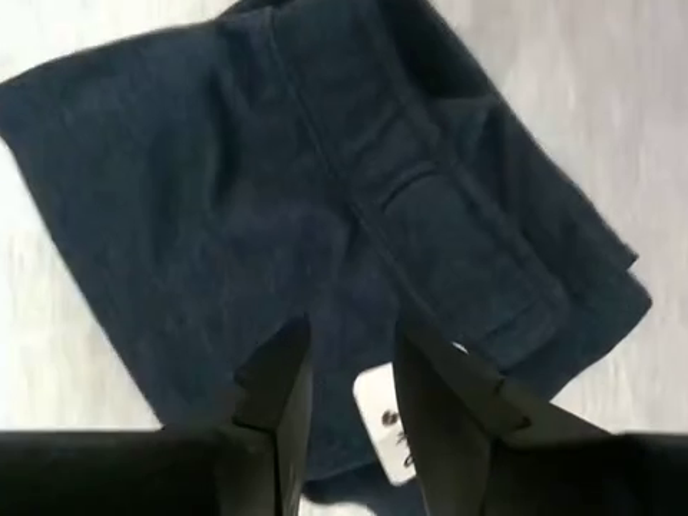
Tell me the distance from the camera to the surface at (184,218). Roughly 18.7 cm
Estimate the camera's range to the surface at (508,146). Roughly 20.6 cm
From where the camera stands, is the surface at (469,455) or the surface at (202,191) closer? The surface at (469,455)
